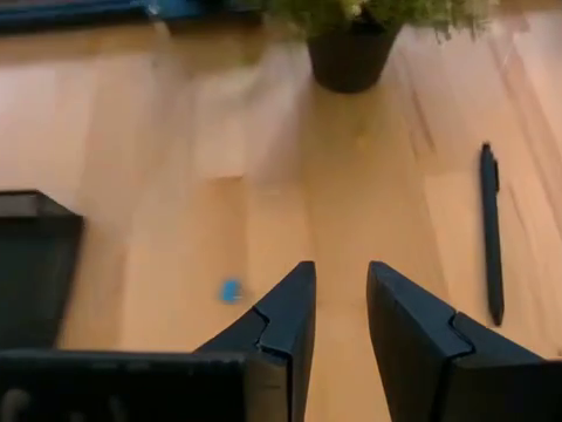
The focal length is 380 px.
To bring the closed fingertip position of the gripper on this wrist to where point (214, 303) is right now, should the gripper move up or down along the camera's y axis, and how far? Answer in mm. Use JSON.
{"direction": "down", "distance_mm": 46}

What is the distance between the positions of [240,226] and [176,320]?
8.2 cm

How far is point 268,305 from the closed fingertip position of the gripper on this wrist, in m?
0.04

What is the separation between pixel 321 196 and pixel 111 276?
17.0cm

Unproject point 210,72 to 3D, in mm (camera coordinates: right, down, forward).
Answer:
(-67, -132, 364)

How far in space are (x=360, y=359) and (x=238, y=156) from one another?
0.18 m

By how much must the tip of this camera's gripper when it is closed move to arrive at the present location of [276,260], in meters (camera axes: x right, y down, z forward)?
(-0.019, 0.017, 0.173)

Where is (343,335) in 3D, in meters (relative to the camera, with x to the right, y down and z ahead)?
(0.043, 0.085, 0.256)

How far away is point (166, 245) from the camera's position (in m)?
0.29

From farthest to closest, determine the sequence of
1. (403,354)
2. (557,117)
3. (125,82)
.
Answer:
1. (125,82)
2. (557,117)
3. (403,354)

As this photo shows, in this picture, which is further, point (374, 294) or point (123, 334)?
point (123, 334)

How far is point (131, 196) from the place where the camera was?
0.32m

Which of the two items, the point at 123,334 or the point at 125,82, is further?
the point at 125,82

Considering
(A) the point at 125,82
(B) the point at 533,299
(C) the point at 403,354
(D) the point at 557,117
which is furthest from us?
(A) the point at 125,82

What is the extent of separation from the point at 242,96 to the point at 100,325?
0.725ft

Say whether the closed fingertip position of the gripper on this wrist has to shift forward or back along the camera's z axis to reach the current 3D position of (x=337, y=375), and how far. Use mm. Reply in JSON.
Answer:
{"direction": "forward", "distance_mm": 137}

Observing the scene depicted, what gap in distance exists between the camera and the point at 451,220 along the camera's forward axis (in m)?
0.28

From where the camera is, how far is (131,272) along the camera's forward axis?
0.29 meters

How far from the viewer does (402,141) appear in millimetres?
314

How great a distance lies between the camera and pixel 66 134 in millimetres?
347

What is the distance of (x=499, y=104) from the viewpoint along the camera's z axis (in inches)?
12.60

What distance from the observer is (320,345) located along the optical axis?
0.835 ft

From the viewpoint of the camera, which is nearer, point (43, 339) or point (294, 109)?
point (43, 339)

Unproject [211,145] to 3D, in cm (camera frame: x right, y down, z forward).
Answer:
(-5.9, -5.6, 33.0)

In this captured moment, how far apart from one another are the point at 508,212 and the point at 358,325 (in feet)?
0.48

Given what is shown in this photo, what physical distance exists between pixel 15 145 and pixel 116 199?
0.12 metres

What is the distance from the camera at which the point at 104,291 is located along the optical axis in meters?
0.28
